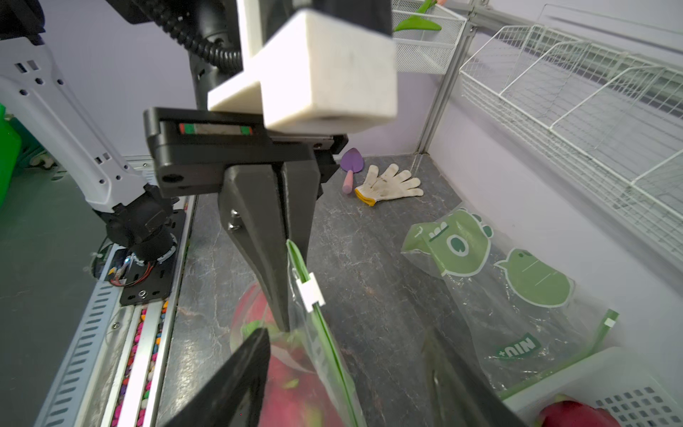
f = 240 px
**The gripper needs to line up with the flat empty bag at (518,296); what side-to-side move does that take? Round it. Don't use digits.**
right eleven inches

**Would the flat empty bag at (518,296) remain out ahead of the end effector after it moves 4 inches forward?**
yes

